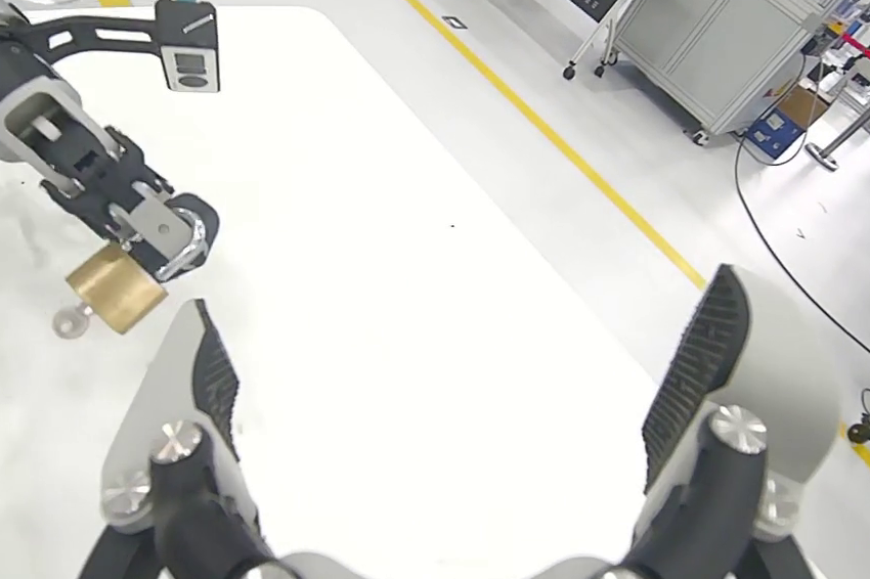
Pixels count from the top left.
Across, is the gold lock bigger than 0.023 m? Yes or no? yes
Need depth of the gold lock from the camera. 0.261 m
